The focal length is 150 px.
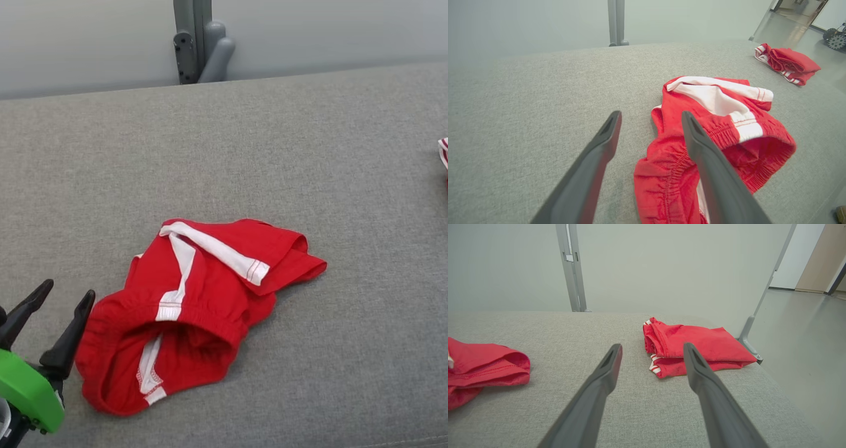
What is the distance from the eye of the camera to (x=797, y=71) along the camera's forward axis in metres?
0.368

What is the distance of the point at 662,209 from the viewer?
0.132 metres

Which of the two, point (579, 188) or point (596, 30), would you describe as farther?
point (596, 30)

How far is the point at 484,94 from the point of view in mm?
225

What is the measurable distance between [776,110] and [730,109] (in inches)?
7.89

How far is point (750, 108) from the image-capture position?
156mm

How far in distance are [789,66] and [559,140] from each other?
526 mm

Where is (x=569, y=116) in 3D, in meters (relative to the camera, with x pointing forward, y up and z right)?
(0.214, -0.014, -0.111)

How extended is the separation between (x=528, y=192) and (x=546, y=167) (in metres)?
0.028

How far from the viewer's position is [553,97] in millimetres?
235

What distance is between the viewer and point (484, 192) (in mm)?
141

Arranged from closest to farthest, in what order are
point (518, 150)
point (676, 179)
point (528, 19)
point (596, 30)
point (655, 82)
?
point (676, 179), point (518, 150), point (655, 82), point (528, 19), point (596, 30)

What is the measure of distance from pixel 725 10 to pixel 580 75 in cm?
90.5

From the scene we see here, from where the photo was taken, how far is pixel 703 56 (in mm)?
397

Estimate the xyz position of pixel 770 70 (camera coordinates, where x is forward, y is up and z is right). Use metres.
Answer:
(0.397, 0.096, 0.326)

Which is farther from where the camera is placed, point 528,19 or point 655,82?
point 528,19

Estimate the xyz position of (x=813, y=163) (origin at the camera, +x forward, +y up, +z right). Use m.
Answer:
(0.228, -0.091, 0.264)

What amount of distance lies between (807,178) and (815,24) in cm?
409.6

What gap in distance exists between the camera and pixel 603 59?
332 mm

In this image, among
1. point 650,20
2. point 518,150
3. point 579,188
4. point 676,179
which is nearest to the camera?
point 579,188

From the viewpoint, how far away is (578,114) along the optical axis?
21.8cm

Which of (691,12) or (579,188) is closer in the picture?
(579,188)

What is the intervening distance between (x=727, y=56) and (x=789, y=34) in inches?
118.76
